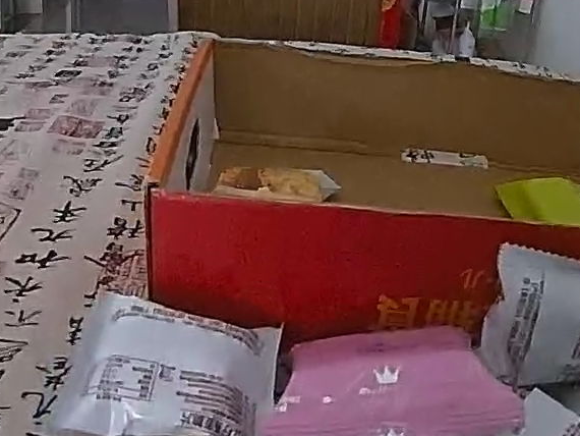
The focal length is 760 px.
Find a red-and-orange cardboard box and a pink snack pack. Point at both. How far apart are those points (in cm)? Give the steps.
Red-and-orange cardboard box: at (417, 142), depth: about 49.0 cm
Pink snack pack: at (412, 386), depth: about 22.3 cm
Gap across the image: about 12.8 cm
Depth gap = 49.0 - 22.3 = 26.7 cm
Distance = sqrt(gap across the image^2 + depth gap^2) = sqrt(12.8^2 + 26.7^2) = 29.6 cm
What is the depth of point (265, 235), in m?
0.27
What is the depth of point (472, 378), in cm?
22.1
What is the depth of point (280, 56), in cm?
46.2
